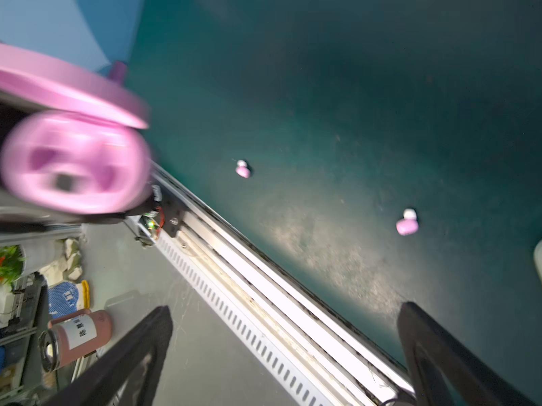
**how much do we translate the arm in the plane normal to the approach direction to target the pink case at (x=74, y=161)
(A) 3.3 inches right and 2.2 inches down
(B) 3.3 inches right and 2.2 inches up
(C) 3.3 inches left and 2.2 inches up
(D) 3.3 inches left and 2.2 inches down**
C

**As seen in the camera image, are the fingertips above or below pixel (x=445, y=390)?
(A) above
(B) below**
A

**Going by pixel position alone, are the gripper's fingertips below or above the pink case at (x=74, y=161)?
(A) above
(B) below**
B

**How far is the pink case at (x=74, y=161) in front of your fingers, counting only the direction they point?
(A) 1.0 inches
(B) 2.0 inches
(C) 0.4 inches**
A

